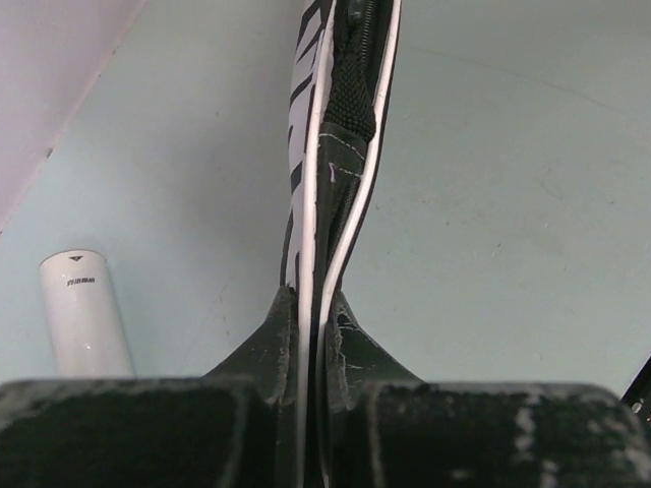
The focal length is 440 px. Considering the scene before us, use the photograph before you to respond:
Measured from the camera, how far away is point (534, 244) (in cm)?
31.9

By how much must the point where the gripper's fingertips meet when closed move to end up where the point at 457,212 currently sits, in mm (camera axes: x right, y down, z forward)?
(108, -43, 200)

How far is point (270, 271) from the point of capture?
1.344 feet

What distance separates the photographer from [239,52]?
0.51m

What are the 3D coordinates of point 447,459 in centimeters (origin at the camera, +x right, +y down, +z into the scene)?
(0.9, 1.5, 3.1)

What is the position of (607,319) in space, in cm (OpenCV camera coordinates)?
(18.7, 5.0, 28.8)

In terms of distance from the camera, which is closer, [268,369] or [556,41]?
[268,369]

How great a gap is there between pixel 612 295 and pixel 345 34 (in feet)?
0.90

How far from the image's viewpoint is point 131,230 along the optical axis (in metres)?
0.51

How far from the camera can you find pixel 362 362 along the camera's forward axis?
8.4 centimetres

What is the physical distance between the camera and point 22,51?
0.56 m

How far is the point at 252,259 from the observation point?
42.2 centimetres

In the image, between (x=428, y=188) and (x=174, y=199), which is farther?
(x=174, y=199)

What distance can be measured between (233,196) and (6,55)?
37.6 cm

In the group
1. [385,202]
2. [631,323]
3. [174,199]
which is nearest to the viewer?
[631,323]

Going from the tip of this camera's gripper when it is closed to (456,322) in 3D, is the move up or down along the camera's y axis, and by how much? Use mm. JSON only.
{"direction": "down", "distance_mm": 41}

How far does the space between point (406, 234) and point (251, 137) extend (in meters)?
0.20

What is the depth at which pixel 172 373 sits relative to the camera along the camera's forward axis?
428mm

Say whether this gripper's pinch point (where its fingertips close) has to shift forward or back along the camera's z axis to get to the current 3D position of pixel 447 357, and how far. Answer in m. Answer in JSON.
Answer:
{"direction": "forward", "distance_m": 0.176}

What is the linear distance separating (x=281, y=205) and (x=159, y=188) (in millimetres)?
172

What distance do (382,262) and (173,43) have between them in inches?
16.57

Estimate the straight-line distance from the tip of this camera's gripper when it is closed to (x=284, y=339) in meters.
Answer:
0.05

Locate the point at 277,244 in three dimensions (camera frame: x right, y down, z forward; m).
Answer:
(-0.046, 0.000, 0.414)

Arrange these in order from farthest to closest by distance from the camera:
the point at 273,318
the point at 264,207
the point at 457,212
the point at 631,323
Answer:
the point at 264,207 > the point at 457,212 > the point at 631,323 > the point at 273,318

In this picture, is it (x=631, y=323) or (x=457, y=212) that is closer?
(x=631, y=323)

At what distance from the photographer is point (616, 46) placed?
0.33m

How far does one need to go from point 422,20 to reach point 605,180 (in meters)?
0.22
